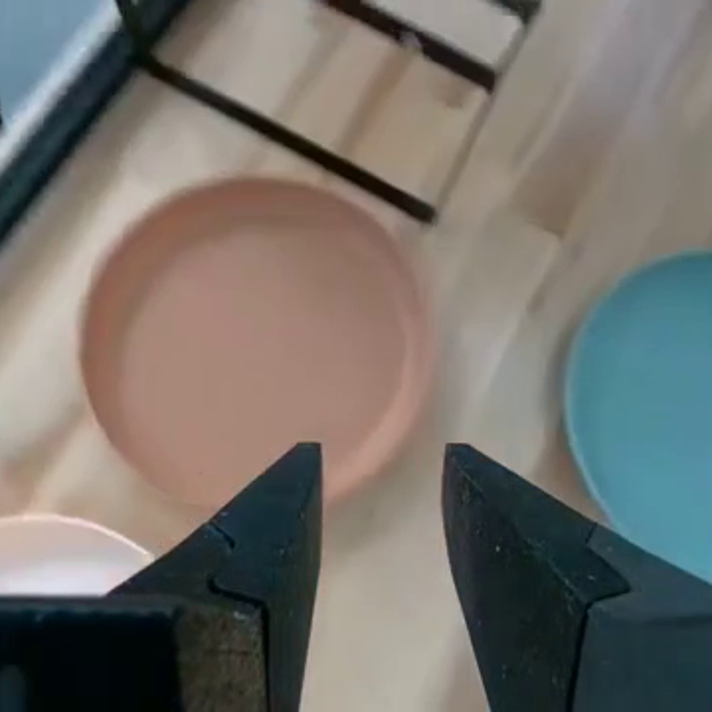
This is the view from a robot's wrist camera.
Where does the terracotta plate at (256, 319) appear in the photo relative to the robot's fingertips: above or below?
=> Above.
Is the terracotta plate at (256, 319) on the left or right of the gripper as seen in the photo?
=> Left.
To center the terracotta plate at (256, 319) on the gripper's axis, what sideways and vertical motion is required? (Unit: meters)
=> 0.054 m to the left, then 0.045 m down.
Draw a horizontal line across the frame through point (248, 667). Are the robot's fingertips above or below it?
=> Above.
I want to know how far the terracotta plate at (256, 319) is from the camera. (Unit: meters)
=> 0.360 m.
